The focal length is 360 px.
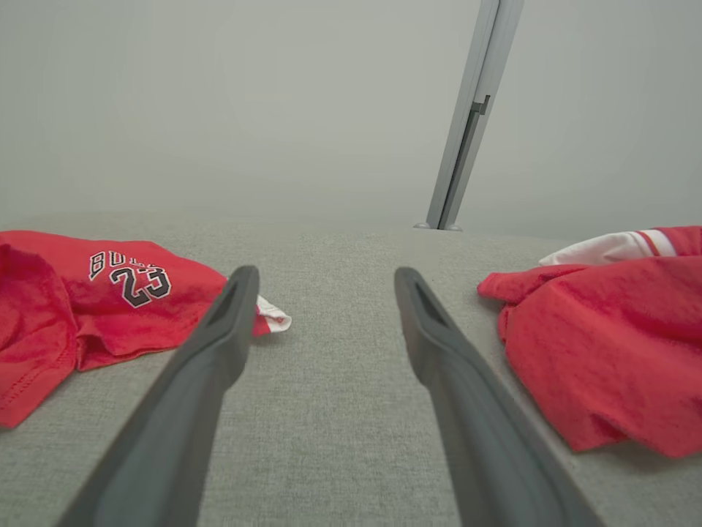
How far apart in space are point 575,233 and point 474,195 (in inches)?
9.77

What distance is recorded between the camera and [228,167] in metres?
0.686

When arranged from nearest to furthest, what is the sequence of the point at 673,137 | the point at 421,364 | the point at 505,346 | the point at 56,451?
the point at 421,364 → the point at 56,451 → the point at 505,346 → the point at 673,137

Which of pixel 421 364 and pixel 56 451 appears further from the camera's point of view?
pixel 56 451

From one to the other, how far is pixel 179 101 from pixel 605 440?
720mm

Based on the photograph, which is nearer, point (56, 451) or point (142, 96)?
point (56, 451)

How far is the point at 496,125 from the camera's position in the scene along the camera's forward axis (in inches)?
26.51

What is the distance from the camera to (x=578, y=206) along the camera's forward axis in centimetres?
76.9

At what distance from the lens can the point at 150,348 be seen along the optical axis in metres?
0.227

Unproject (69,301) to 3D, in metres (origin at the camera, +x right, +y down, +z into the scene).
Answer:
(-0.183, 0.025, 0.225)

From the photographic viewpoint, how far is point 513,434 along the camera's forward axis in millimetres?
60

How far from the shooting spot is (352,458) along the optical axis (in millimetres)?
191

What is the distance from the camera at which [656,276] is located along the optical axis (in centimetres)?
23.5

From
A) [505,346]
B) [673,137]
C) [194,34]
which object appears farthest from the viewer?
[673,137]

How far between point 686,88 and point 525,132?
30.3cm

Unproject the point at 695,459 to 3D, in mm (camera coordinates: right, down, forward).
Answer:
(203, 116, 212)

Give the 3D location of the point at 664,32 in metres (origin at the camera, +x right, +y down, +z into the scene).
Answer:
(0.541, -0.398, 0.602)

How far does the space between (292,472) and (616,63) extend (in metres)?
0.808

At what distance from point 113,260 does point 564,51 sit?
0.743 metres

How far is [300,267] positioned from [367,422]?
0.162m

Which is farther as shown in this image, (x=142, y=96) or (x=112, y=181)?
(x=112, y=181)

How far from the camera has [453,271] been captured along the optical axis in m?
0.356

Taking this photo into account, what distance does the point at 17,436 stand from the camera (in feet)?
0.582
